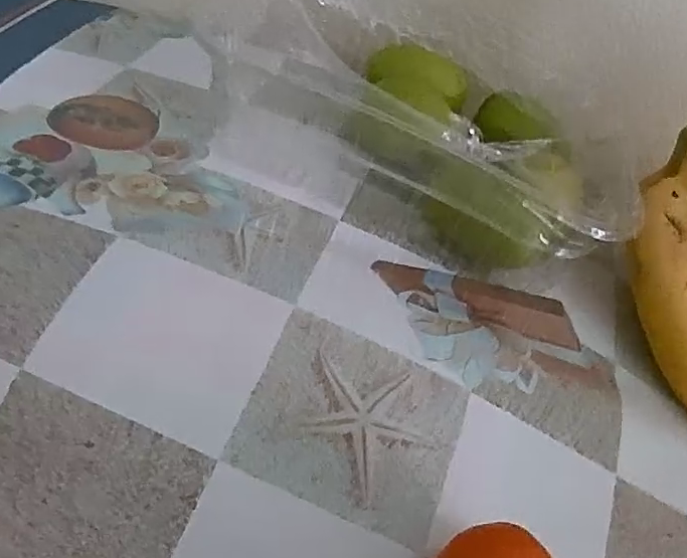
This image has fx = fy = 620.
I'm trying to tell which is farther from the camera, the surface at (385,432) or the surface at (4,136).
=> The surface at (4,136)
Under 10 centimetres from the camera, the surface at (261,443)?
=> No
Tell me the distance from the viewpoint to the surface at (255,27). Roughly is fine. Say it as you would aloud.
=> Thirty centimetres
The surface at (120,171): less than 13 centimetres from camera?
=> No
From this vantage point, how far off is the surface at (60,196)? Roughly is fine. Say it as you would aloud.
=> Twenty-two centimetres
